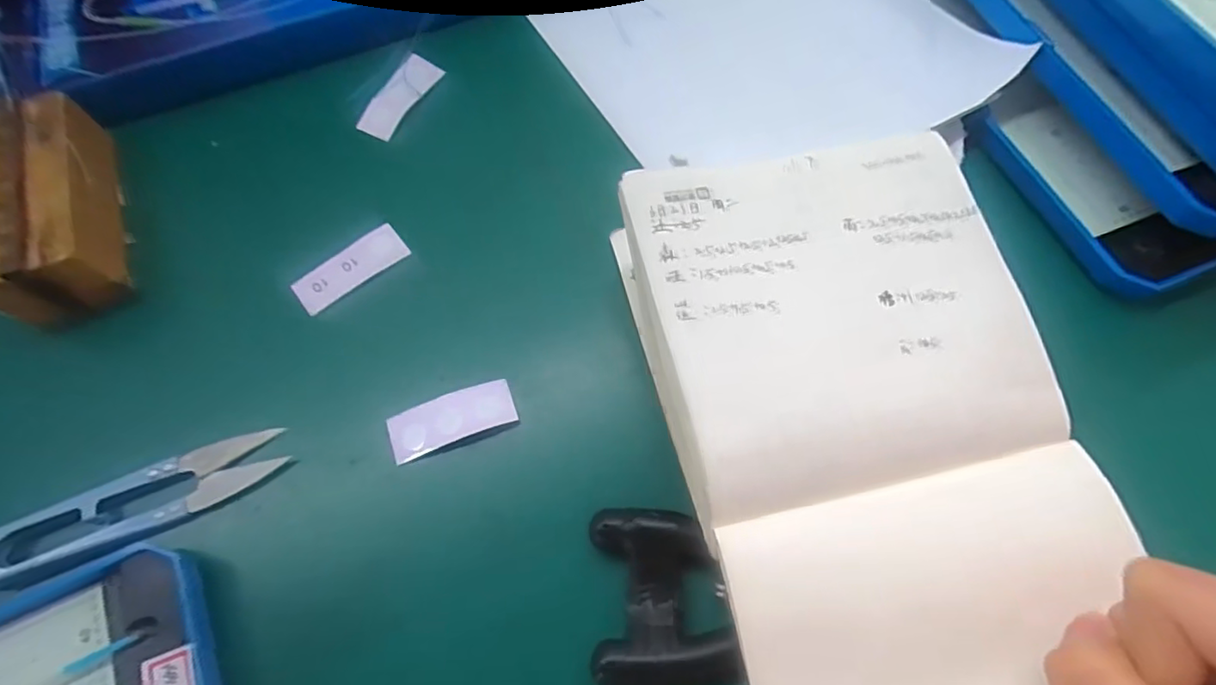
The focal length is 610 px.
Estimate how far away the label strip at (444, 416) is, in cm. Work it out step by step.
Edge pixels: (390, 442), (512, 396)
Actual size ≈ 4.7 cm
Size in the image = √((512 − 390)² + (442 − 396)²) = 130 px
Distance from the camera = focal length × actual size ÷ size in the image = 610 × 4.7 ÷ 130 = 22.1 cm
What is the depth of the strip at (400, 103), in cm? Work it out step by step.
Edge pixels: (428, 60), (367, 134)
Actual size ≈ 4.4 cm
Size in the image = √((428 − 367)² + (134 − 60)²) = 96 px
Distance from the camera = focal length × actual size ÷ size in the image = 610 × 4.4 ÷ 96 = 28.0 cm
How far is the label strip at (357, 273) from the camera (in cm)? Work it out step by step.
Edge pixels: (299, 301), (400, 237)
Actual size ≈ 4.9 cm
Size in the image = √((400 − 299)² + (301 − 237)²) = 120 px
Distance from the camera = focal length × actual size ÷ size in the image = 610 × 4.9 ÷ 120 = 24.9 cm
